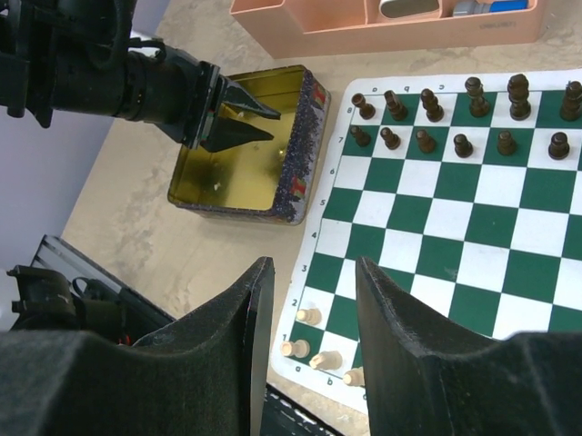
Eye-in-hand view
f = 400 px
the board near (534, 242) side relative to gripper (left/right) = right
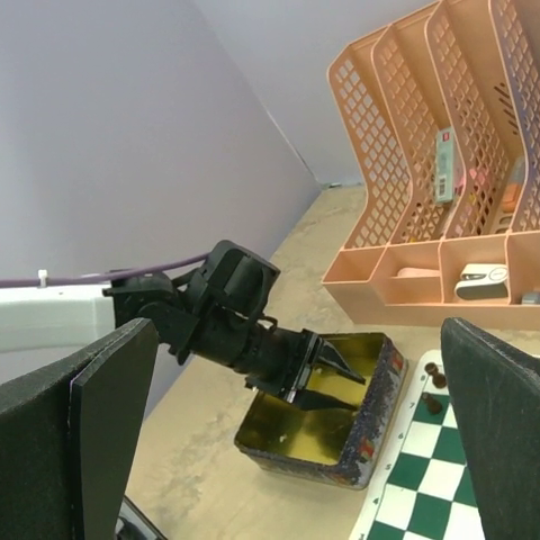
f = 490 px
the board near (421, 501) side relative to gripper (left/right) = right
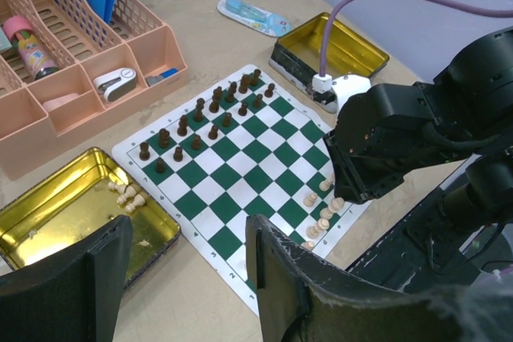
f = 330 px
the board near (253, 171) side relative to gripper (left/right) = right
